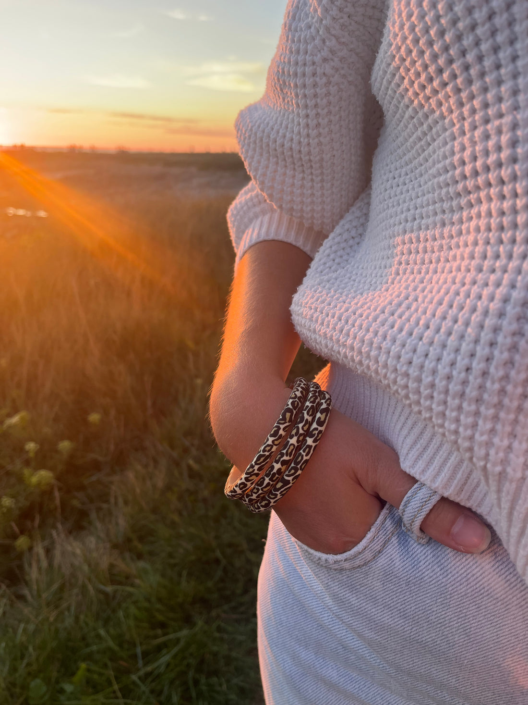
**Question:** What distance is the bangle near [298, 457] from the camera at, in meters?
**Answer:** 0.291 meters

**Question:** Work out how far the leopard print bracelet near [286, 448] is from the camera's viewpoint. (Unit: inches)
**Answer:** 11.4 inches

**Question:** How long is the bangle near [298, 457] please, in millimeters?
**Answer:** 65 millimeters

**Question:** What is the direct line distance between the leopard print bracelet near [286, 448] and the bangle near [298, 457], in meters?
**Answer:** 0.008 meters

